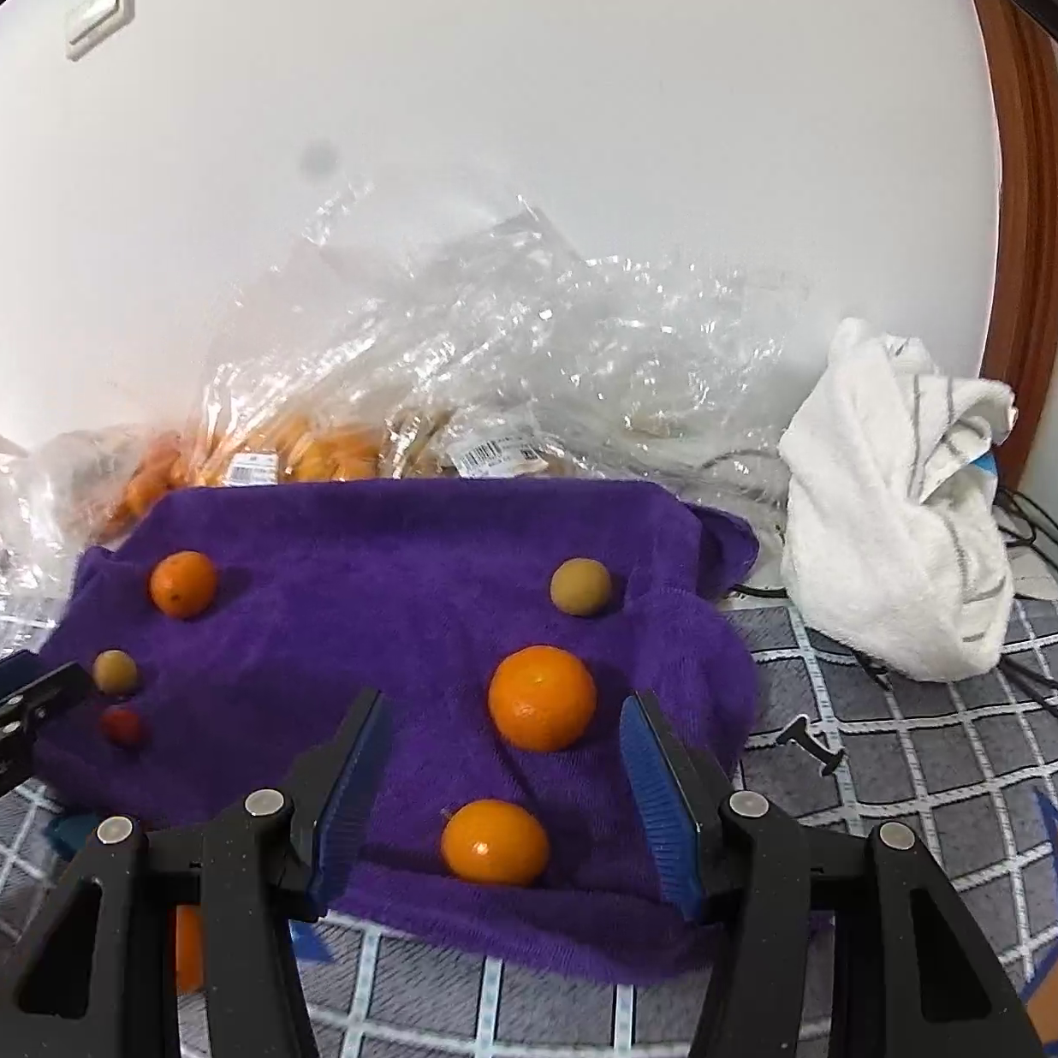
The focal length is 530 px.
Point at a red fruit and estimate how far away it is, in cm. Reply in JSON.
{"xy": [117, 724], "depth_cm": 19.1}
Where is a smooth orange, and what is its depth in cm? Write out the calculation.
Pixel: (540, 697)
Edge pixels: (488, 698), (596, 698)
Size in the image = 596 − 488 = 108 px
Physical size ≈ 3.9 cm
Depth = focal length × physical size / size in the image = 530 × 3.9 / 108 = 19.1 cm
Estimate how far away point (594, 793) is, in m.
0.175
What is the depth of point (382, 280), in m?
0.328
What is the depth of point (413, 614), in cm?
25.4
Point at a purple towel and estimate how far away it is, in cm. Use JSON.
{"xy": [402, 589], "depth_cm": 26.8}
